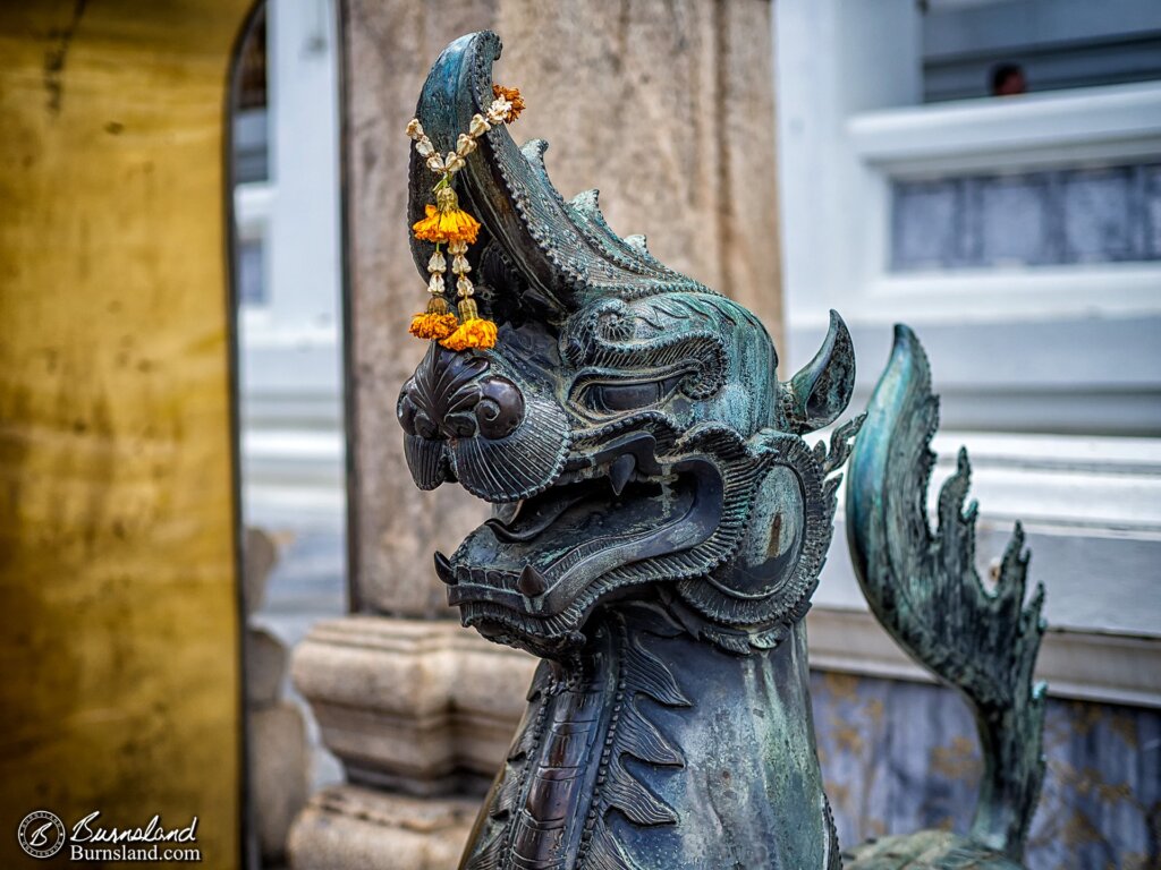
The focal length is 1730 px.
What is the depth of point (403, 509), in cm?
220.9
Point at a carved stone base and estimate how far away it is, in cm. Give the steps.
Position in the image: (414, 699)
Edges: (293, 667), (514, 730)
Apparent size = sqrt((514 - 293)**2 + (730 - 667)**2) = 230 px
Actual size ~ 29.1 cm
Distance = focal length * actual size / apparent size = 1730 * 29.1 / 230 = 218.9 cm
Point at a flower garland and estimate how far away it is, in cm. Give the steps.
Position in the image: (456, 233)
Edges: (445, 344), (493, 85)
Apparent size = sqrt((493 - 445)**2 + (344 - 85)**2) = 263 px
Actual size ~ 18.9 cm
Distance = focal length * actual size / apparent size = 1730 * 18.9 / 263 = 124.3 cm
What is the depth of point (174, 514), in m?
2.48
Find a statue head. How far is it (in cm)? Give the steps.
Position in the image: (611, 414)
Edges: (421, 97), (751, 645)
Apparent size = sqrt((751 - 421)**2 + (645 - 97)**2) = 640 px
Actual size ~ 48.8 cm
Distance = focal length * actual size / apparent size = 1730 * 48.8 / 640 = 131.9 cm
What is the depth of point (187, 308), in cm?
247.0
